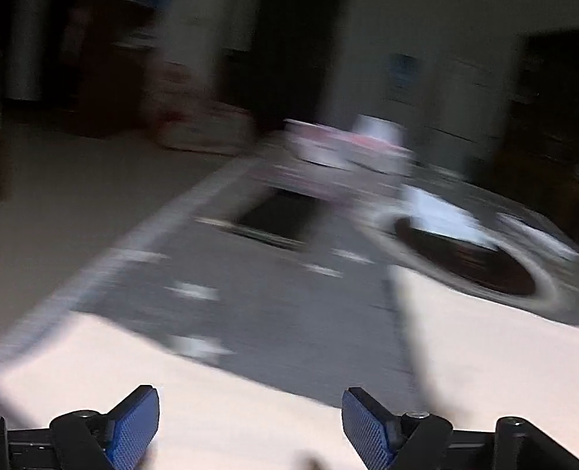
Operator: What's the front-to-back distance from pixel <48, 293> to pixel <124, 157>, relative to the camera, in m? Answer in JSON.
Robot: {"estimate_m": 1.69}
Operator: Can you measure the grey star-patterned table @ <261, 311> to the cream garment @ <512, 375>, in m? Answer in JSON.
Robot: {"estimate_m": 0.20}
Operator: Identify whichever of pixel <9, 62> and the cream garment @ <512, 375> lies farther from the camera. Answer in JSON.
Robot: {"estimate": "pixel <9, 62>"}
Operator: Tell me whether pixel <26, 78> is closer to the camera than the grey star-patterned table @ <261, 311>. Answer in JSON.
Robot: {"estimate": false}
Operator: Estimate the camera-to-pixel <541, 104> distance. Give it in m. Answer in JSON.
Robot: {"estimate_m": 3.77}
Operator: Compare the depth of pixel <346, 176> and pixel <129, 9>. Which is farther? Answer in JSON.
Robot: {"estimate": "pixel <129, 9>"}
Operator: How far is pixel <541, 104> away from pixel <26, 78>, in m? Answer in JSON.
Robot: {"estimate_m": 5.31}
